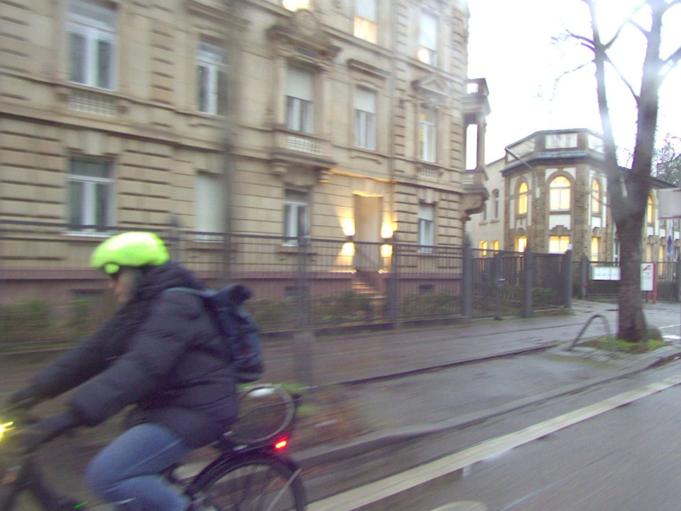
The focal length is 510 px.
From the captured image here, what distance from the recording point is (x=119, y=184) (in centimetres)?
1351

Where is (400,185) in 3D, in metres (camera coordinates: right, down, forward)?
(2.35, -2.61, 19.64)

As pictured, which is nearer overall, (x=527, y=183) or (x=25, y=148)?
(x=25, y=148)

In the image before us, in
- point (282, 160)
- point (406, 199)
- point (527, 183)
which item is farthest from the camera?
point (527, 183)

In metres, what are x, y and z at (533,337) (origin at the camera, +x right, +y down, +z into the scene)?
(4.24, 1.72, 10.90)

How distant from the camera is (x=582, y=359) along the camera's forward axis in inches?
342

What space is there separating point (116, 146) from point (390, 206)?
9893 mm

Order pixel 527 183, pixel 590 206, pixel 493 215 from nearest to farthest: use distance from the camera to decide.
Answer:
1. pixel 590 206
2. pixel 527 183
3. pixel 493 215

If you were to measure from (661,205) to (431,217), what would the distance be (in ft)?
34.0

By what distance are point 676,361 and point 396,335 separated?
516 centimetres

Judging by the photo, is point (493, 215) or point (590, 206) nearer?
point (590, 206)

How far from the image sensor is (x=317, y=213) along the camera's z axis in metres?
17.5

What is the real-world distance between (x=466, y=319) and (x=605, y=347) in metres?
3.86

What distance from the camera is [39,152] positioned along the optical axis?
12.5 metres

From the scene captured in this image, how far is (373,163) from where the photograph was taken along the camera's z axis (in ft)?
62.7

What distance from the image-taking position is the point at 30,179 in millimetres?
12291

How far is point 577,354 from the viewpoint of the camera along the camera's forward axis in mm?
9175

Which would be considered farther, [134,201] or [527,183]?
[527,183]

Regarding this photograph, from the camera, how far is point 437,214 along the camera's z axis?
21.1 m

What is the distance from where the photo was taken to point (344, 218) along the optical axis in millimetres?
18206

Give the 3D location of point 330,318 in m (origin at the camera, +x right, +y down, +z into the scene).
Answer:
(-0.20, 1.27, 10.52)

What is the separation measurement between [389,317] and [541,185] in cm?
2226

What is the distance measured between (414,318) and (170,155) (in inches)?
316
